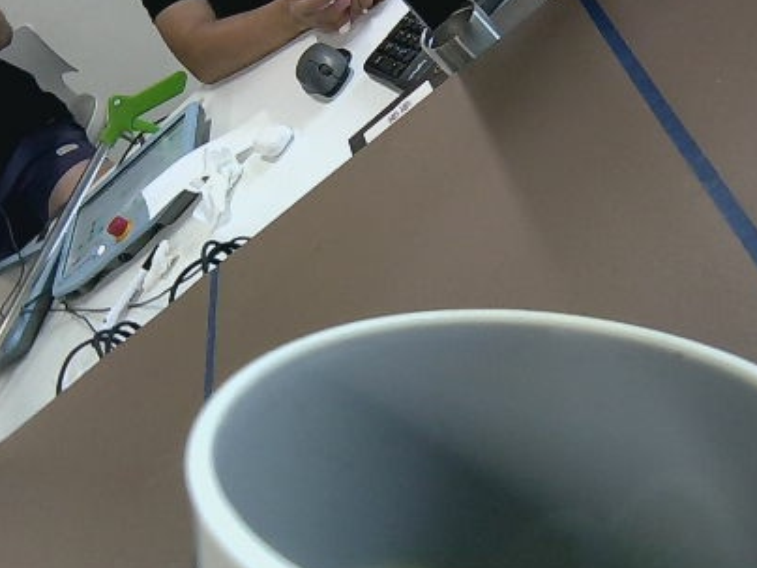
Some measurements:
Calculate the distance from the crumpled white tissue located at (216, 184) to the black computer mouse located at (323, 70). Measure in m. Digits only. 0.199
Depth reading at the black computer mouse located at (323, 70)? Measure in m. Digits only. 1.073
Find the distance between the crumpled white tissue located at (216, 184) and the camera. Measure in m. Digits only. 1.103
